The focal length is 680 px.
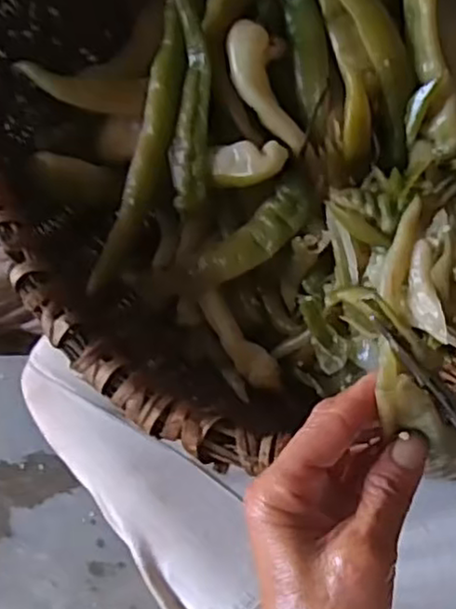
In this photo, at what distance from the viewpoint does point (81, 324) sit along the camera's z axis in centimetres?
38.2

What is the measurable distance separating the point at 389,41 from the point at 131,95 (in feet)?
0.513

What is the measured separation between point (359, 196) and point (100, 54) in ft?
0.620

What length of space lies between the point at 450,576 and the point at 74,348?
267 millimetres

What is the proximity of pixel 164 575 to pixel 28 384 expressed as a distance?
0.159m

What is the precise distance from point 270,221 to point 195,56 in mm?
101

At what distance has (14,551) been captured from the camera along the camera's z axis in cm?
90.6

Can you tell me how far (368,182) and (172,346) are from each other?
16.0cm

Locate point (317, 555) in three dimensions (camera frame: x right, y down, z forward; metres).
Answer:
(0.034, 0.097, 0.250)

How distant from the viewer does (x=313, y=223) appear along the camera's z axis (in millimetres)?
422

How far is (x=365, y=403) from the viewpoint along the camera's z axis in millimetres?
271

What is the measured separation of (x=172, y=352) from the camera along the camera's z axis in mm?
448

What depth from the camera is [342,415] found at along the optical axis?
0.271m

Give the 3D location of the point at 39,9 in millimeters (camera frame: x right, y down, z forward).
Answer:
(-101, -164, 449)

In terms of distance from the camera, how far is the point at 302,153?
0.429 metres

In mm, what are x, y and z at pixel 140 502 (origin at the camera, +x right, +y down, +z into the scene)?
(-55, 131, 450)

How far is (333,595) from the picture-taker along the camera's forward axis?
23.9 cm

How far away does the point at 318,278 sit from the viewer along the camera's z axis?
0.431 metres
